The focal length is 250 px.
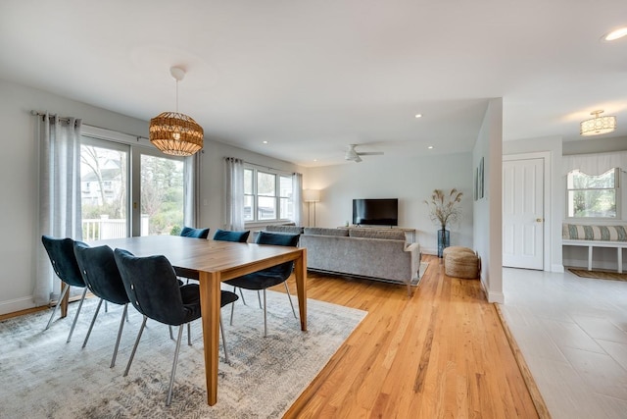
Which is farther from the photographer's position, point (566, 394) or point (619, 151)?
point (619, 151)

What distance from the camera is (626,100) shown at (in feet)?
9.62

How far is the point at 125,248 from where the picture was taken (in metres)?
2.26

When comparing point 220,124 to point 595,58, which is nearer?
point 595,58

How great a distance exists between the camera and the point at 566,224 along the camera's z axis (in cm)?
463

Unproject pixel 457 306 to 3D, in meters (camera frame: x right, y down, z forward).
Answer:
(1.65, 1.11, 2.87)

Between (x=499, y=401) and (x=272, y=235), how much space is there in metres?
2.16

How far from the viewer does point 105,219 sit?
11.3 feet

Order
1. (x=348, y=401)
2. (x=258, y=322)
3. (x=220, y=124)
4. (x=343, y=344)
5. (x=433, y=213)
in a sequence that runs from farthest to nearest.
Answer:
(x=433, y=213) > (x=220, y=124) > (x=258, y=322) > (x=343, y=344) > (x=348, y=401)

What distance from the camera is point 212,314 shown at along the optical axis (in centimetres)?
142

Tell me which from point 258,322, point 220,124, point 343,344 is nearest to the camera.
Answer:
point 343,344

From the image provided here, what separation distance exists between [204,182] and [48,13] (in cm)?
317

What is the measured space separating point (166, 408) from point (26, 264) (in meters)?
2.78

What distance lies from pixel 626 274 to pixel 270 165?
7075 millimetres

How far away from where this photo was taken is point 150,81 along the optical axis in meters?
2.56

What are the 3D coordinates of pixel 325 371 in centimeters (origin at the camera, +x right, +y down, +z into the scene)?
(8, 112, 173)

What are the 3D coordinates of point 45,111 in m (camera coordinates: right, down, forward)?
(-3.05, -1.12, 2.84)

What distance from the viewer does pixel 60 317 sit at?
2523mm

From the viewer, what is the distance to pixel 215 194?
4.94 meters

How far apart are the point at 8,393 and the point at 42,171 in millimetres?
2341

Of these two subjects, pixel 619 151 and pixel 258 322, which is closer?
pixel 258 322

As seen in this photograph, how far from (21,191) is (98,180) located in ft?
2.43

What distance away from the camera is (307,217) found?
8078 mm
